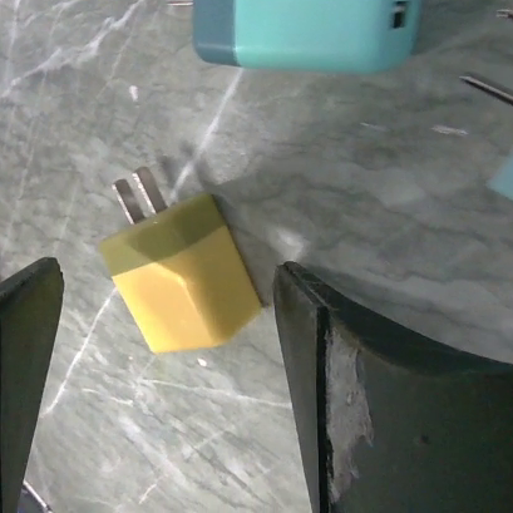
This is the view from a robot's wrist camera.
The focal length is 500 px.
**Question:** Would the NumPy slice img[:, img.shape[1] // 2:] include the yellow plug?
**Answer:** No.

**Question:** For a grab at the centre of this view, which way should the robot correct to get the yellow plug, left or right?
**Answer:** Left.

